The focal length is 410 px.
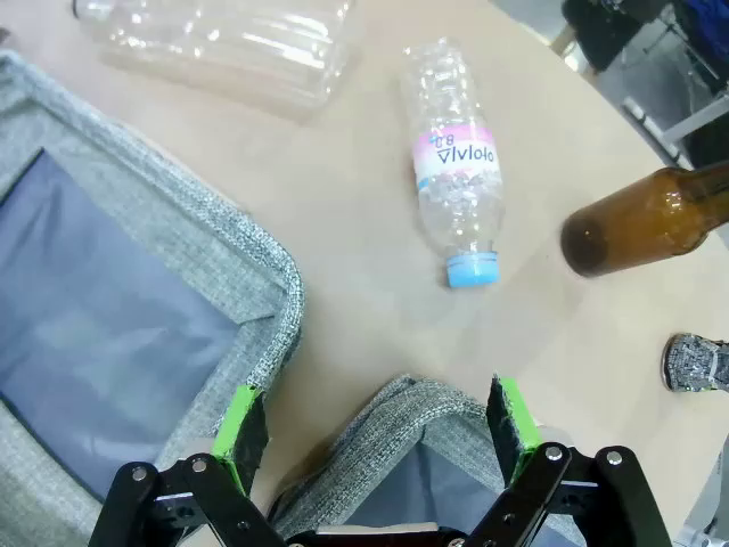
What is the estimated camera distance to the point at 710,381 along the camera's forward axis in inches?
9.88

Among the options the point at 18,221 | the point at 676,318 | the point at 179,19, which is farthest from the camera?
the point at 676,318

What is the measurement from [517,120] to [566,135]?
0.05 metres

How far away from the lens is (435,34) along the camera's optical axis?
0.993ft

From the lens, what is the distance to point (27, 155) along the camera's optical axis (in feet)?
0.73

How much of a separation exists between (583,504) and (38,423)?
0.32m

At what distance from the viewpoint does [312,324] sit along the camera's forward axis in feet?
0.85

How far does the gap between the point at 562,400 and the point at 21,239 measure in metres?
0.42

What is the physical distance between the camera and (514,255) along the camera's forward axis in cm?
28.6

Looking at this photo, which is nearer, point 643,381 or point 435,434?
point 435,434

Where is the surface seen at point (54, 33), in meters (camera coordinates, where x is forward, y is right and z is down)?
(0.253, -0.292, -0.235)

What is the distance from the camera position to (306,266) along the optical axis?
26.3 cm

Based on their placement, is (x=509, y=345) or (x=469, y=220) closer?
(x=469, y=220)

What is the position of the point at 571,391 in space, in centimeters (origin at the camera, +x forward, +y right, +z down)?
(28.0, 15.6, 8.1)

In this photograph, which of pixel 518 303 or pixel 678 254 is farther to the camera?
pixel 518 303

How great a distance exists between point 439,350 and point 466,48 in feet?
0.82

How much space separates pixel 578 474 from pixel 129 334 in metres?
0.25

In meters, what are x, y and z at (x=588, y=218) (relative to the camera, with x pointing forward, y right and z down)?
(0.262, 0.159, -0.047)

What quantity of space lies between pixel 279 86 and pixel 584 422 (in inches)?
13.59

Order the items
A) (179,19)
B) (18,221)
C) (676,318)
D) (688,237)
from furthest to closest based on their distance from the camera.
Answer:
(676,318) → (179,19) → (18,221) → (688,237)

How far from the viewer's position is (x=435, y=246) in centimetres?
27.7

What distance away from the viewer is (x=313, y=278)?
0.863 ft

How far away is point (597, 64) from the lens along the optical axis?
112.2cm
